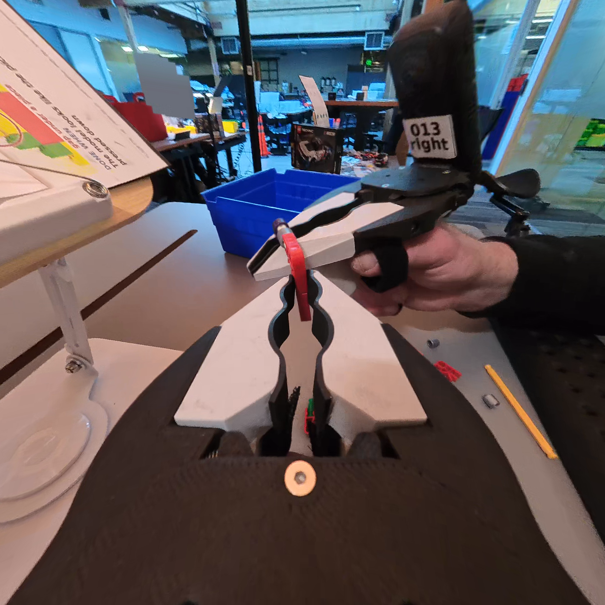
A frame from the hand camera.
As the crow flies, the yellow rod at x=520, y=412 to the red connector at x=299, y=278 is two hundred thirty-nine millimetres.
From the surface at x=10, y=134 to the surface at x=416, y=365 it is two hundred forty-nine millimetres.
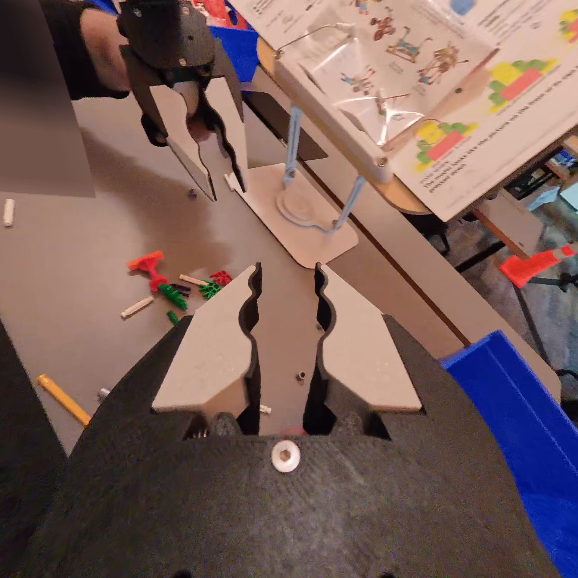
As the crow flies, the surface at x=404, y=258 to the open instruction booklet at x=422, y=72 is three hundred seven millimetres.
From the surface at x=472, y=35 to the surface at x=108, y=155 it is four hundred fifty-five millimetres.
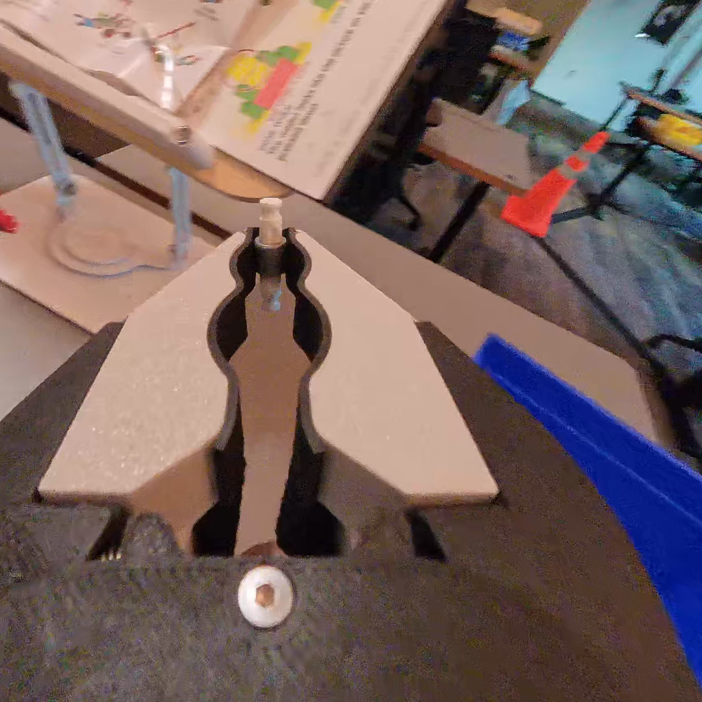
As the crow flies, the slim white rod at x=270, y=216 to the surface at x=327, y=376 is sixty millimetres.
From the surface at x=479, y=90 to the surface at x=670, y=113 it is one thousand six hundred twenty-three millimetres.
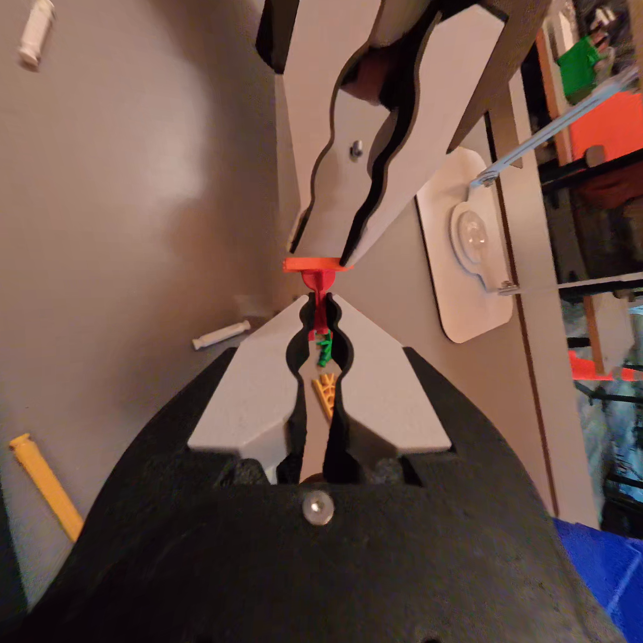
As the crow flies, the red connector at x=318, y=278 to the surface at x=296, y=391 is seventy-eight millimetres.
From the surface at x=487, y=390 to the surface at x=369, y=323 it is two hundred ninety millimetres.
